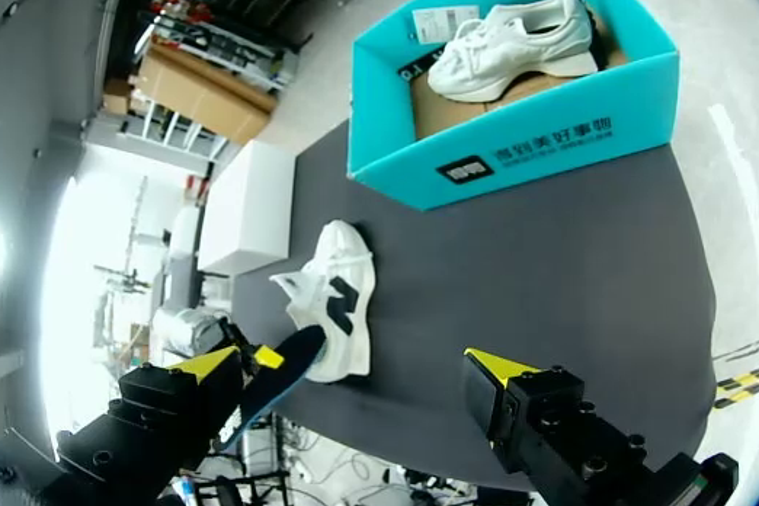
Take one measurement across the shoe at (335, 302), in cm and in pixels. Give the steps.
Real size ≈ 14.6 cm
Edges: (292, 319), (372, 289)
Size in pixels = √((372 − 292)² + (319 − 289)²) = 85 px
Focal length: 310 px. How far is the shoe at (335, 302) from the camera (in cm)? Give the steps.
Depth = focal length × real size ÷ size in pixels = 310 × 14.6 ÷ 85 = 53.2 cm
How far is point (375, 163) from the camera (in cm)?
34.2
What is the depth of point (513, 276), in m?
0.349
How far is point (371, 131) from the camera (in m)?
0.422
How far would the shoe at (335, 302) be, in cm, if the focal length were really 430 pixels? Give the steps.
Depth = focal length × real size ÷ size in pixels = 430 × 14.6 ÷ 85 = 73.9 cm
